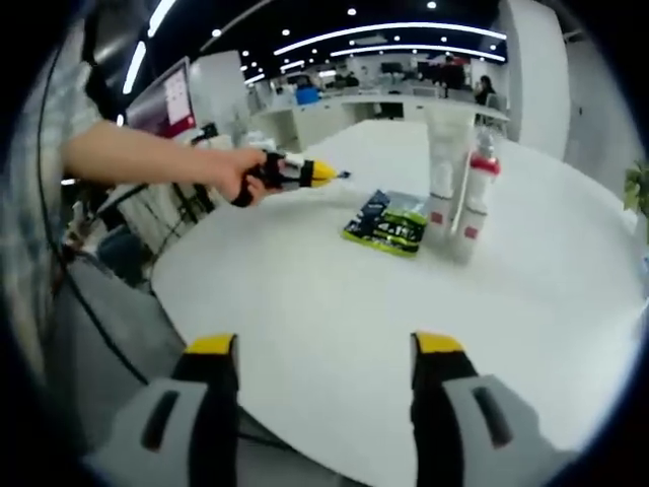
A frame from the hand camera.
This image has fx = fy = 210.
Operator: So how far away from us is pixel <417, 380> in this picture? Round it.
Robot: approx. 7 cm
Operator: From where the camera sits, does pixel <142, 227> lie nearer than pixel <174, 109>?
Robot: no
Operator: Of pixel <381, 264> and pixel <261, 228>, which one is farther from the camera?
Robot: pixel <261, 228>
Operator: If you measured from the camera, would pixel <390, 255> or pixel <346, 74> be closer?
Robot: pixel <390, 255>
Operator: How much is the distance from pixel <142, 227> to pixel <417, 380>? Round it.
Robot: approx. 186 cm
